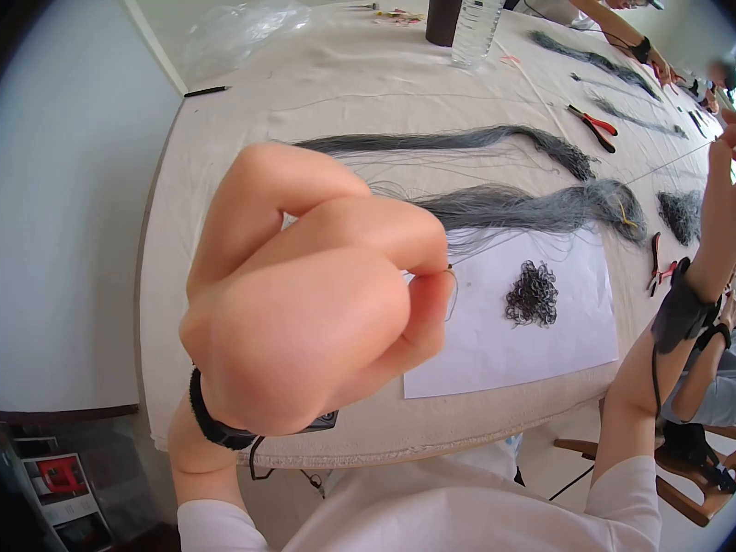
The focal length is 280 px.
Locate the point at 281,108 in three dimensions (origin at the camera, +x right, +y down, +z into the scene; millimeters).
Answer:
(-137, -259, 367)

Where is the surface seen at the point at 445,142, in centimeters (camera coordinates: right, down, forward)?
(10.2, -18.0, 33.6)

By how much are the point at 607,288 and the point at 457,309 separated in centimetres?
23.2

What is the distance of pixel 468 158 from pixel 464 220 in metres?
0.099

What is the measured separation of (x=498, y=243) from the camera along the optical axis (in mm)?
299

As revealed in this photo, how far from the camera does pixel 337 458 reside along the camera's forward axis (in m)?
0.252

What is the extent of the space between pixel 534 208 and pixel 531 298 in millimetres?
119

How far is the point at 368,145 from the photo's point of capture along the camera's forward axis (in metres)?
0.342

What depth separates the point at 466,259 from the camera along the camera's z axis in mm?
296

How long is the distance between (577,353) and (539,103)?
420 mm

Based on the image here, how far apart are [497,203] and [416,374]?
22.2 cm

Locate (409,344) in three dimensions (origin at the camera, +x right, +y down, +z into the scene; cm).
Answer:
(1.4, 2.3, 9.2)

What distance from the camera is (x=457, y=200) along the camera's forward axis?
311 millimetres

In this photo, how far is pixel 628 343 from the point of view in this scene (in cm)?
25.8

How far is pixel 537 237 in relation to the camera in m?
0.300

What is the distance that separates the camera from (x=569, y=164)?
1.053 feet

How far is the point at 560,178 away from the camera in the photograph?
32.3 centimetres

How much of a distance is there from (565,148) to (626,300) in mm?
252
